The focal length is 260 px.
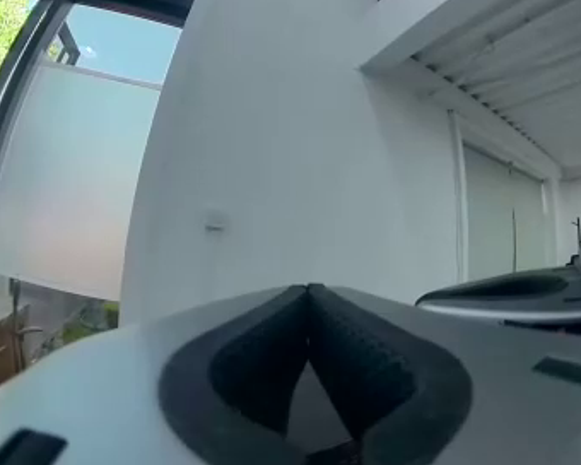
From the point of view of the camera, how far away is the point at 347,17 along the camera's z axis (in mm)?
1459

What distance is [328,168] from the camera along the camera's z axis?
1.411m

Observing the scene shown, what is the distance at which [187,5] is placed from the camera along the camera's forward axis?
3.890ft

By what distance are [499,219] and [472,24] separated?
2423mm

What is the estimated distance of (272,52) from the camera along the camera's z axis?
123.2 centimetres

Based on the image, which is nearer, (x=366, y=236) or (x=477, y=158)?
(x=366, y=236)

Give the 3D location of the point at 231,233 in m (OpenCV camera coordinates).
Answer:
(-0.273, 0.009, 1.207)

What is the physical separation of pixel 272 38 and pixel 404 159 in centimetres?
121.7

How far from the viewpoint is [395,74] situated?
1.614 meters

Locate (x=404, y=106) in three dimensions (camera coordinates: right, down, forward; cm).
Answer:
(88.1, -92.8, 169.4)

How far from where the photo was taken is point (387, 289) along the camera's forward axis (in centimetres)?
160.5

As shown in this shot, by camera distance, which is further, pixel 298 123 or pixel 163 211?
pixel 298 123

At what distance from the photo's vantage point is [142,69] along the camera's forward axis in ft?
4.167

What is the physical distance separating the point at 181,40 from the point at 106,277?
1281mm

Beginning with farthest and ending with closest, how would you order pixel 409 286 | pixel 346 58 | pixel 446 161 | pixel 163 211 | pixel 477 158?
pixel 477 158 → pixel 446 161 → pixel 409 286 → pixel 346 58 → pixel 163 211

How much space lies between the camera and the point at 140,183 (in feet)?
3.347

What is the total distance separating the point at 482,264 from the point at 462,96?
1.796 m

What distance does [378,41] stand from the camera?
132.1 centimetres

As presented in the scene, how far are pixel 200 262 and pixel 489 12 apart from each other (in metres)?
2.261

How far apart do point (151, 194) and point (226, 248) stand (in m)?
0.413

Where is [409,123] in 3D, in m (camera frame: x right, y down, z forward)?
(0.915, -0.793, 1.718)

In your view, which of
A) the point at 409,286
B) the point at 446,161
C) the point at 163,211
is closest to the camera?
the point at 163,211

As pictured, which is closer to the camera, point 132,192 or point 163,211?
point 163,211
